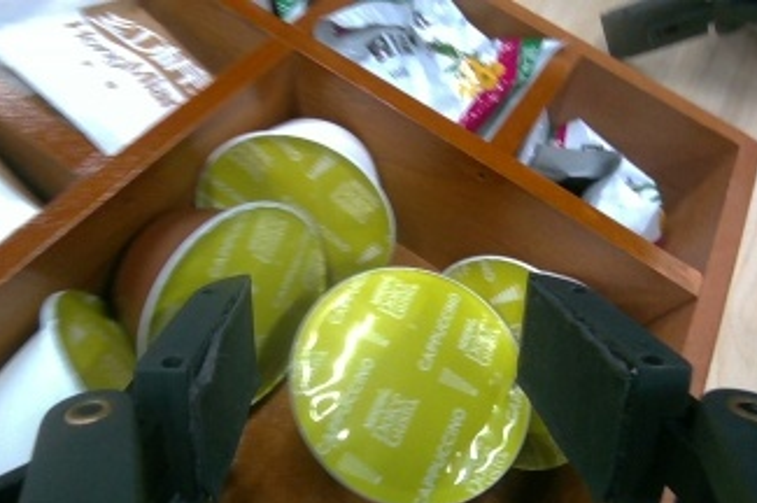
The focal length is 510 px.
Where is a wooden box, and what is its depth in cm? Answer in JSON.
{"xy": [476, 203], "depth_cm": 13.8}
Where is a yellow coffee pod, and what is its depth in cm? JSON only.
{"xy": [413, 424], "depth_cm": 10.1}
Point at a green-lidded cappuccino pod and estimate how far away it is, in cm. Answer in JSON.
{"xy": [269, 166], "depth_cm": 12.3}
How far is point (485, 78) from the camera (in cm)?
15.5
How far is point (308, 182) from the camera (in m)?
0.124
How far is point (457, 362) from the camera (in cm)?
9.3
